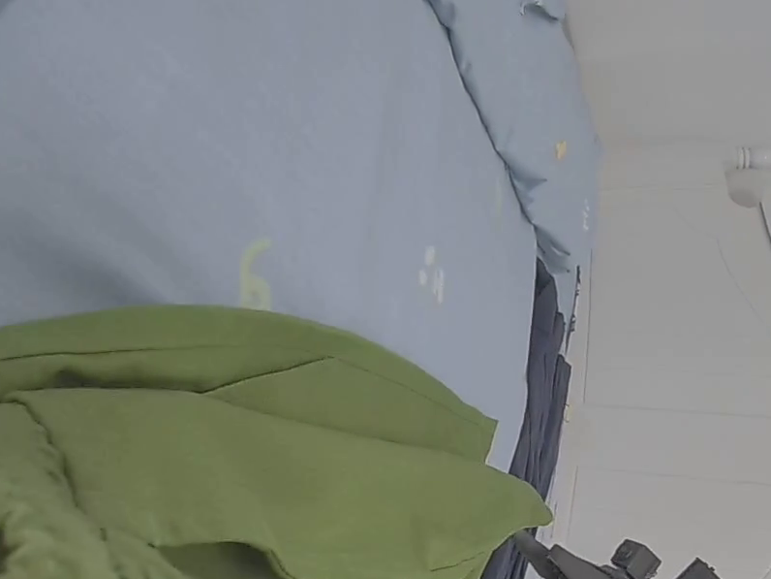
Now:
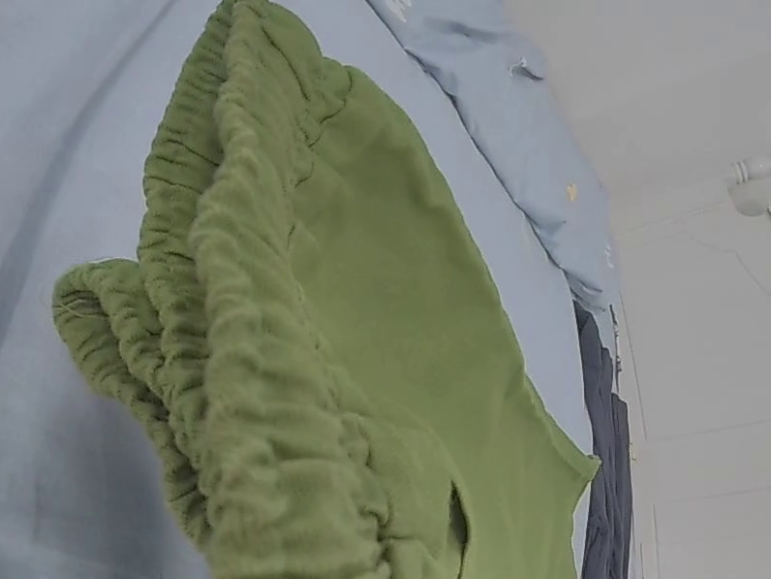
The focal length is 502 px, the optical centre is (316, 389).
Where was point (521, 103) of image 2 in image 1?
[526, 45]
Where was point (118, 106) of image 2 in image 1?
out of view
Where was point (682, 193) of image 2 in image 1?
[678, 163]
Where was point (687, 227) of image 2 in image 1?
[674, 199]
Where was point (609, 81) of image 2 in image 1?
[631, 29]
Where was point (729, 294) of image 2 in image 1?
[700, 279]
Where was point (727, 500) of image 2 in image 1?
[649, 481]
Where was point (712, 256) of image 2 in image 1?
[692, 236]
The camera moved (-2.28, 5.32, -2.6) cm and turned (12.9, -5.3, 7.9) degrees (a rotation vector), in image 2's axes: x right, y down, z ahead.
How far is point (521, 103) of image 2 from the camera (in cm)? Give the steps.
In image 1: (526, 45)
Lens distortion: too large to triangulate
Estimated depth ≈ 51.3 cm
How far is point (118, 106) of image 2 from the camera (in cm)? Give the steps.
In image 1: out of view, so can't triangulate
Estimated depth ≈ 15.1 cm
